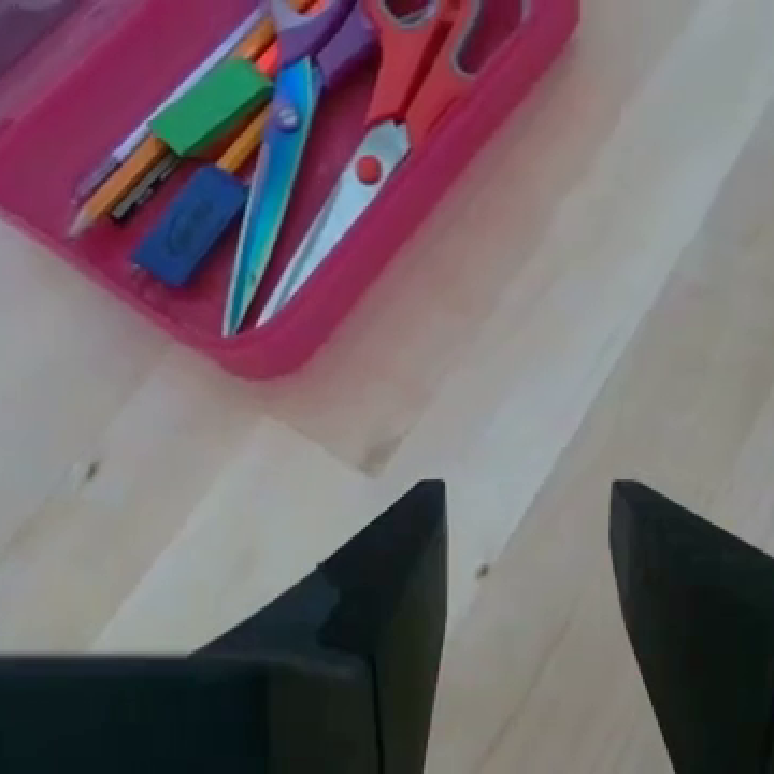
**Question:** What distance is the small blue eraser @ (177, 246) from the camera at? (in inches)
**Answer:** approximately 10.0 inches

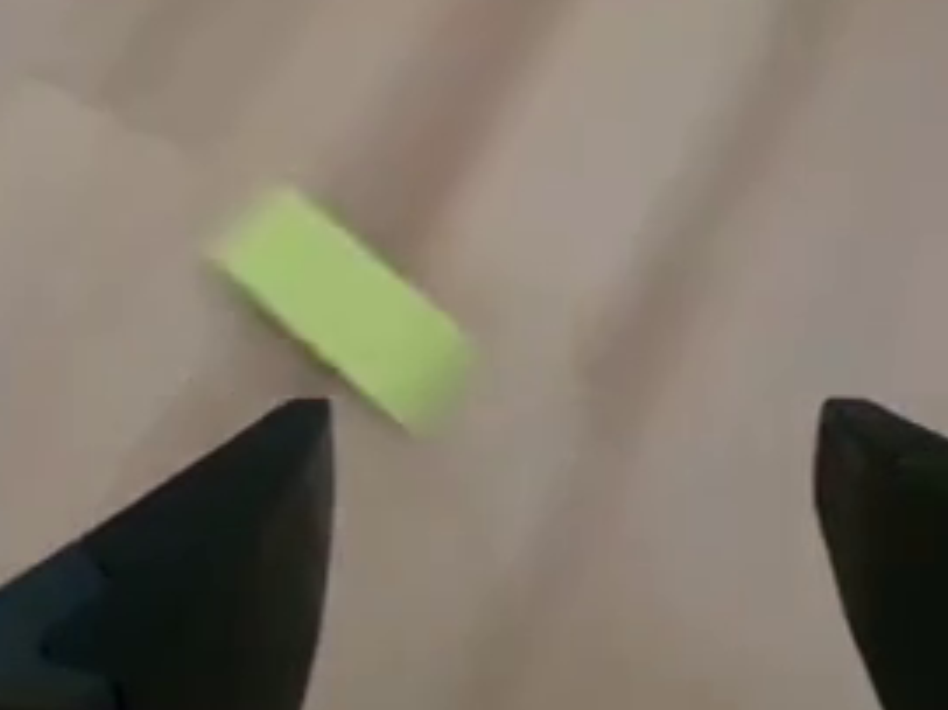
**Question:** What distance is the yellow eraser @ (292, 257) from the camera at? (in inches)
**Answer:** approximately 8.1 inches

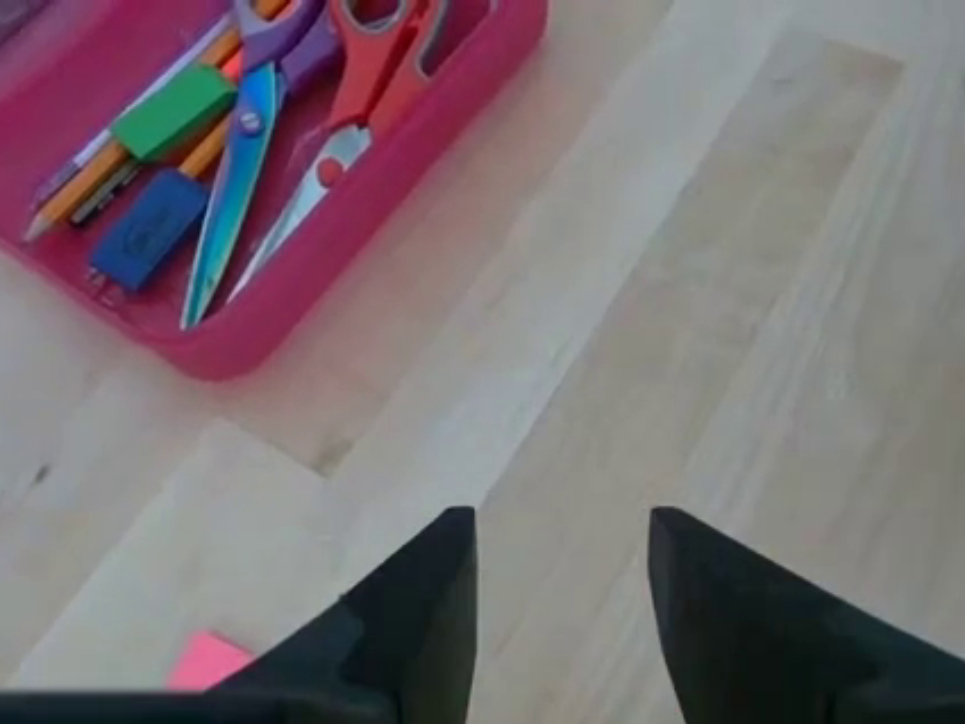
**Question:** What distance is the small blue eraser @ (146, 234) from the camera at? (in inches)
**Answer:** approximately 10.5 inches

